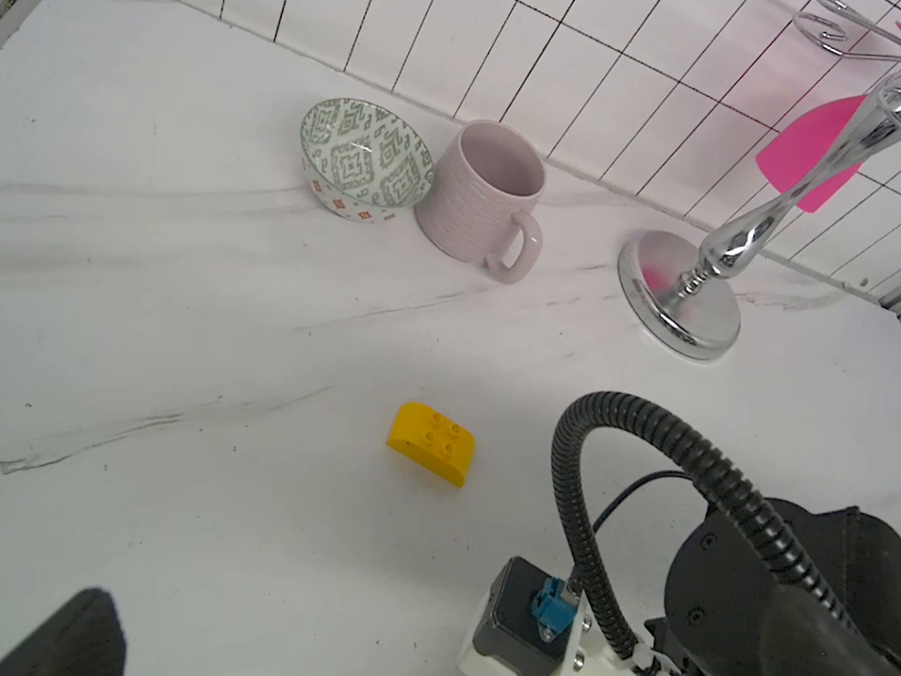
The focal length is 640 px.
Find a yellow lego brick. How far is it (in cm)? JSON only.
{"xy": [426, 435], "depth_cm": 44.8}
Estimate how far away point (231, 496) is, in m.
0.39
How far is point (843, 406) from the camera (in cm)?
72.8
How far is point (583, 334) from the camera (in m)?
0.60
